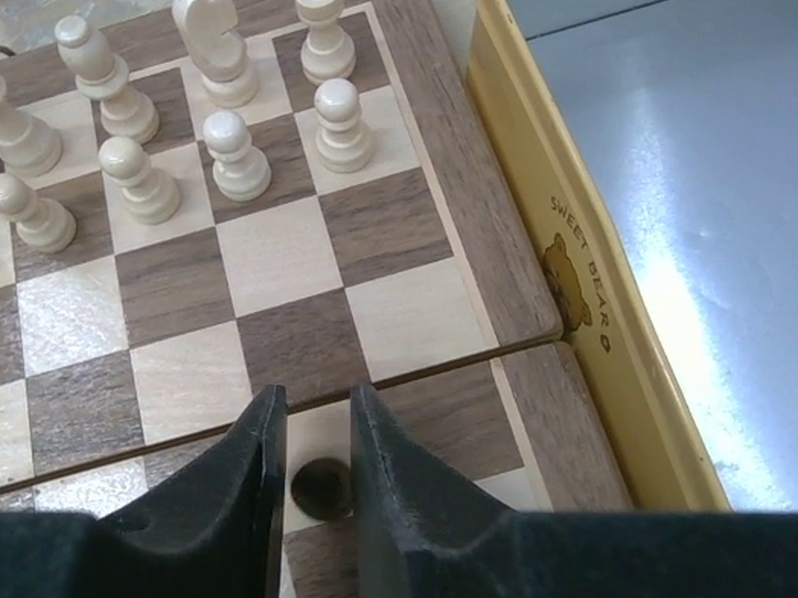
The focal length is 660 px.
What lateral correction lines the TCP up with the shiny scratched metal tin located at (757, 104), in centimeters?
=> right: 13.7 cm
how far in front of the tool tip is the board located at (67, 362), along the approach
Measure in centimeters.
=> roughly 2.5 cm
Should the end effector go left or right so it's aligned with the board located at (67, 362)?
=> left
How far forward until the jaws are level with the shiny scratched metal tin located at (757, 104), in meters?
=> roughly 0.102 m
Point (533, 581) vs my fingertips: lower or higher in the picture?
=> lower
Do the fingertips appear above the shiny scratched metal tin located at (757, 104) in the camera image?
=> no
